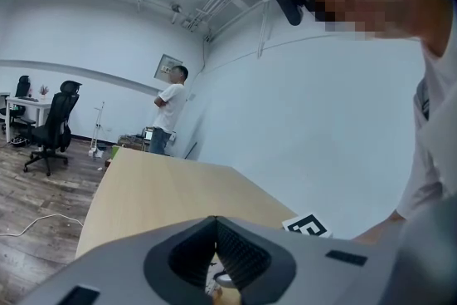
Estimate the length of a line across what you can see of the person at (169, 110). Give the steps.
Actual size ≈ 32.9 cm
Edges: (155, 104), (179, 114)
Size in the image = √((179 - 155)² + (114 - 104)²) = 26 px
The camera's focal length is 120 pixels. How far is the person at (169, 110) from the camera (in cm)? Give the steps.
Depth = focal length × actual size / size in the image = 120 × 32.9 / 26 = 151.8 cm
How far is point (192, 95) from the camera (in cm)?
267.8
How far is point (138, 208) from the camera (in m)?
0.361
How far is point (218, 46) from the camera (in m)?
2.102
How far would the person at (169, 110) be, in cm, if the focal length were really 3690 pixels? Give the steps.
Depth = focal length × actual size / size in the image = 3690 × 32.9 / 26 = 4669.3 cm
